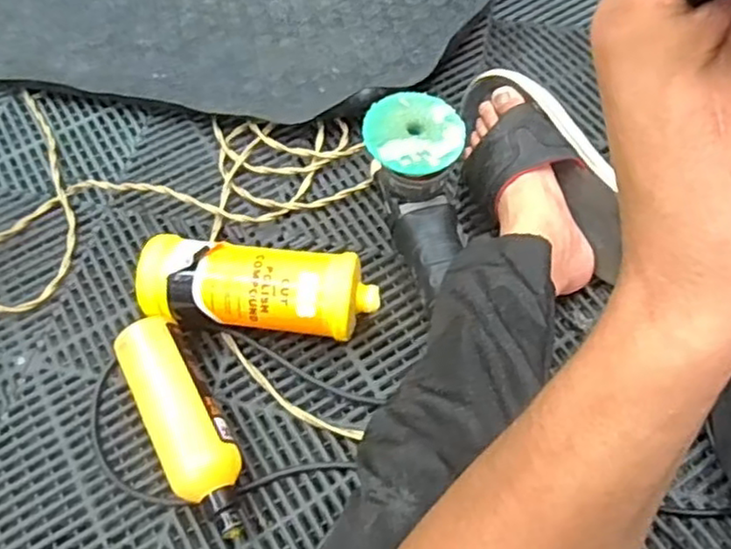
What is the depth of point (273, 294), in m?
0.637
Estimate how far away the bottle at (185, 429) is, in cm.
63.5
